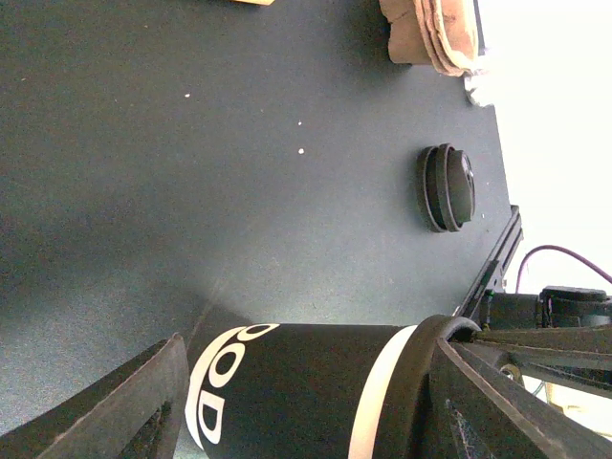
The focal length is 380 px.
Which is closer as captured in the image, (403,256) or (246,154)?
(246,154)

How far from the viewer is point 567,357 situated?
108mm

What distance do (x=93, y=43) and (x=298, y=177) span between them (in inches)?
4.81

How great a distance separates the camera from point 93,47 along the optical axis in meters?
0.143

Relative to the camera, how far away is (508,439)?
60 mm

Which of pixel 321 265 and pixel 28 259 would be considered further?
pixel 321 265

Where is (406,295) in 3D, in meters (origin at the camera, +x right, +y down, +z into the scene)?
(0.087, 0.055, 0.328)

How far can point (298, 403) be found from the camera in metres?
0.112

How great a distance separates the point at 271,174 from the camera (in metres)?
0.211

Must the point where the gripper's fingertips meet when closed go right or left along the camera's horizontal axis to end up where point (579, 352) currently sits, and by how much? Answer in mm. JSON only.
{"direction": "right", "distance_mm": 77}

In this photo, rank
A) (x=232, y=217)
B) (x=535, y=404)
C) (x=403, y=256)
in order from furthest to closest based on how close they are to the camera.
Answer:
(x=403, y=256) > (x=232, y=217) > (x=535, y=404)

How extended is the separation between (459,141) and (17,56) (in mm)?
442

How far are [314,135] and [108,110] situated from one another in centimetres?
12.8

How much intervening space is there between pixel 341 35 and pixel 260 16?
8.4 centimetres

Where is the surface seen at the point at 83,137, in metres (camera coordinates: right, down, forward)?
(-0.083, -0.036, 0.139)

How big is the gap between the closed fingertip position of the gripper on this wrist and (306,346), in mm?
34

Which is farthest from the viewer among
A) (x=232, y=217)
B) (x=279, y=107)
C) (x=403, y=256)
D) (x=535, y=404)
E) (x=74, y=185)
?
(x=403, y=256)

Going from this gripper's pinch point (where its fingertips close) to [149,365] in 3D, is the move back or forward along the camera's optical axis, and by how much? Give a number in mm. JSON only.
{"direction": "back", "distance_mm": 20}

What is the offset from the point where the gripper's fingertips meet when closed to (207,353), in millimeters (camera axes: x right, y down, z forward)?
(-44, 20, 68)

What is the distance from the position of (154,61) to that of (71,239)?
0.084 meters

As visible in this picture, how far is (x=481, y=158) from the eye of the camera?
0.526 meters

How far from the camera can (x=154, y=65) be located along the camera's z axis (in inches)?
6.37

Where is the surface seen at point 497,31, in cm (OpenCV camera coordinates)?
(31.0, -32.7, 60.3)

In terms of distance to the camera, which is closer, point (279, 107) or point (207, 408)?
point (207, 408)

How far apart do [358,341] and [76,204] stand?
0.111 m

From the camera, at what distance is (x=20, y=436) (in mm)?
52

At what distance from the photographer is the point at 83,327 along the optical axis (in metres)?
0.135
